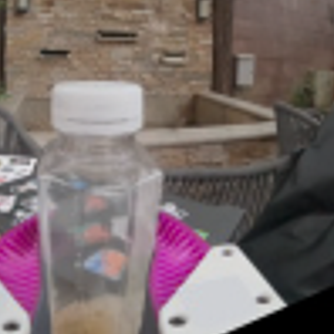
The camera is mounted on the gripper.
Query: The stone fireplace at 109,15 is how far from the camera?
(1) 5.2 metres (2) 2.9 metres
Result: 2
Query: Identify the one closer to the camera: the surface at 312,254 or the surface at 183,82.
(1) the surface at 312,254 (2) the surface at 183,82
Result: 1
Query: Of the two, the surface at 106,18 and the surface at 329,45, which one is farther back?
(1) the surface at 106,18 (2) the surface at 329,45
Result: 2
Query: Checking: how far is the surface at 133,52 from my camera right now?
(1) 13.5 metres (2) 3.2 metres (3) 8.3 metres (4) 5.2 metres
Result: 2
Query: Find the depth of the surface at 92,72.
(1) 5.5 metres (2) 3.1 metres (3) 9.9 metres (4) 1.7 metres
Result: 2
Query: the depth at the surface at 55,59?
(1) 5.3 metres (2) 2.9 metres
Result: 2
